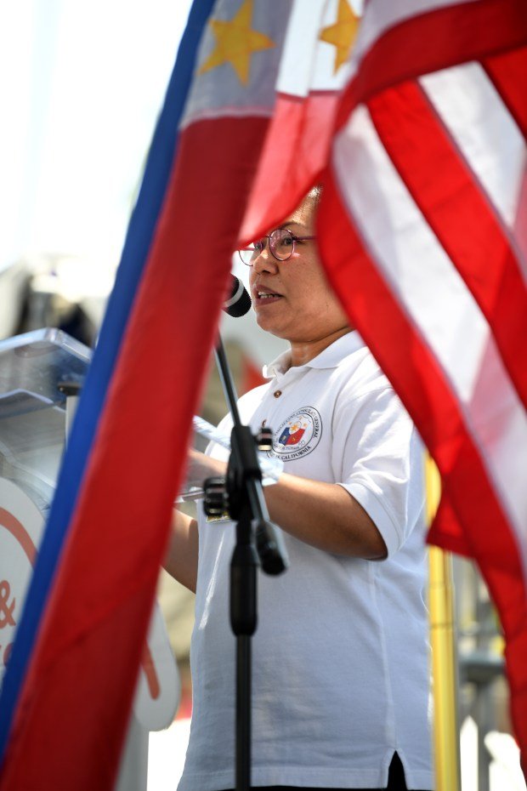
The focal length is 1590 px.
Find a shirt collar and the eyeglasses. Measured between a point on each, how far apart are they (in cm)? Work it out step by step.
Shirt collar: pixel (320, 359), depth ≈ 198.7 cm
Eyeglasses: pixel (274, 246), depth ≈ 203.7 cm
Difference across the image ≈ 15.7 cm
Depth difference = 203.7 - 198.7 = 5.0 cm
Total distance = √(difference across the image² + depth difference²) = √(15.7² + 5.0²) = 16.5 cm
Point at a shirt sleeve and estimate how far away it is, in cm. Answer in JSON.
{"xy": [380, 463], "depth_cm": 185.0}
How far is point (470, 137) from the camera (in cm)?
165.8
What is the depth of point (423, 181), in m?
1.662
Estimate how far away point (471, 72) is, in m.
1.656
